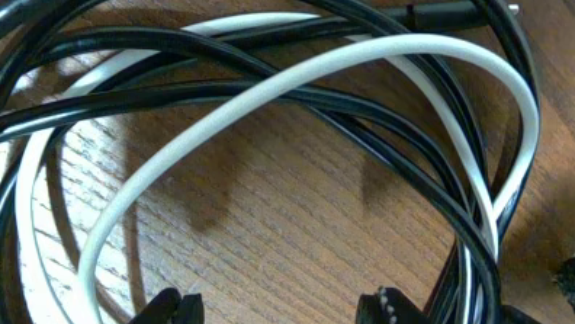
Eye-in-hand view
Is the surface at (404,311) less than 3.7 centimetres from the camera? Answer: No.
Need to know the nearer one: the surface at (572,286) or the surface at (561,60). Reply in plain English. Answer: The surface at (561,60) is nearer the lens.
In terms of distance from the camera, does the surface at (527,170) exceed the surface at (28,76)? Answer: Yes.
